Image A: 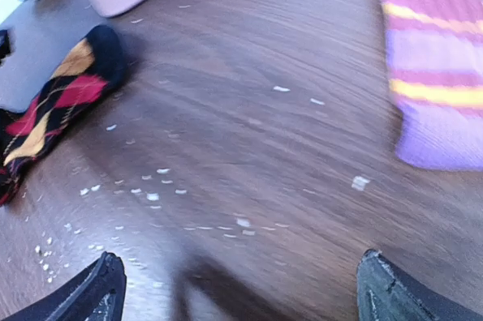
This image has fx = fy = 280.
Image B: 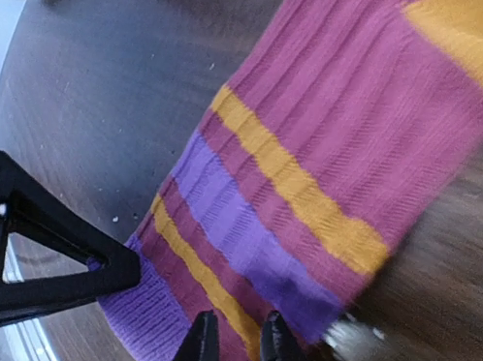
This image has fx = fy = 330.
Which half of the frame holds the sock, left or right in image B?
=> right
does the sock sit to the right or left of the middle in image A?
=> right
